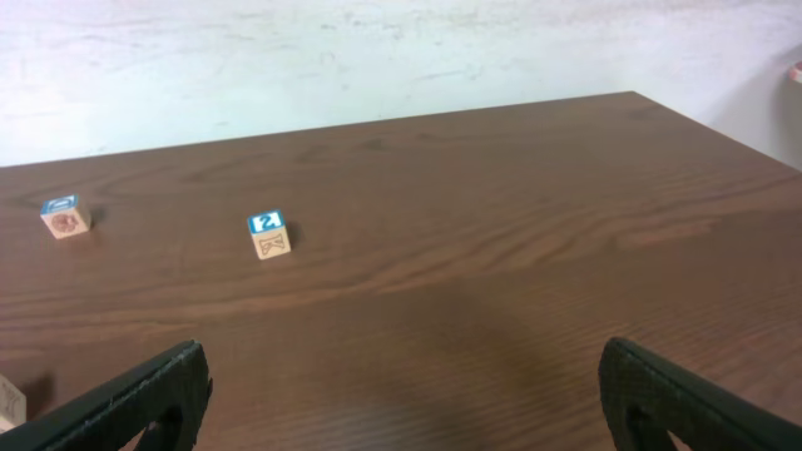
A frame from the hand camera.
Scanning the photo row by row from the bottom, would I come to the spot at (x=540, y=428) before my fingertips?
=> Yes.
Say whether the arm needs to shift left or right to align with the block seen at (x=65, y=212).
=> I'd say left.
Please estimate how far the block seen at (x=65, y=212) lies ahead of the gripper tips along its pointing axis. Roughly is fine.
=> 29 centimeters along the approach axis.
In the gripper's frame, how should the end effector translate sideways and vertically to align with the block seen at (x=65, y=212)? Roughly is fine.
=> It's 33 centimeters left and 8 centimeters down.
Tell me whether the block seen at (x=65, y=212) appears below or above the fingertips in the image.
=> In the image, the block seen at (x=65, y=212) is above the fingertips.
